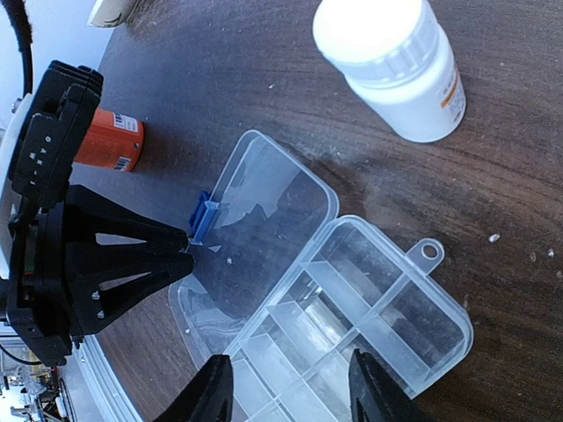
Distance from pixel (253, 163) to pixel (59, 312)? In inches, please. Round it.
5in
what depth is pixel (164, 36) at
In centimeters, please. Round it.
27cm
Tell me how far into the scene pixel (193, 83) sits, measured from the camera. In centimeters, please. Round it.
21cm
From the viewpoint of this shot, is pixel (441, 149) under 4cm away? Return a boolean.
false
